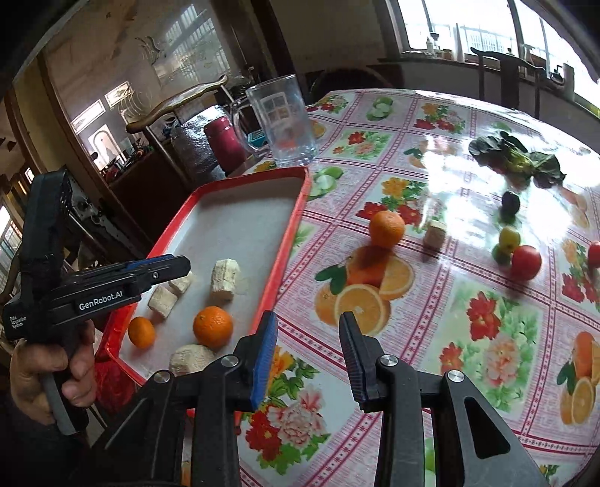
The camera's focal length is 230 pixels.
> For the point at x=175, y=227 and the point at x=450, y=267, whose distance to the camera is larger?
point at x=175, y=227
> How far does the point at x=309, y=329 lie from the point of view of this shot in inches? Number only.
7.1
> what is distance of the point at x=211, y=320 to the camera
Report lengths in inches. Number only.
6.8
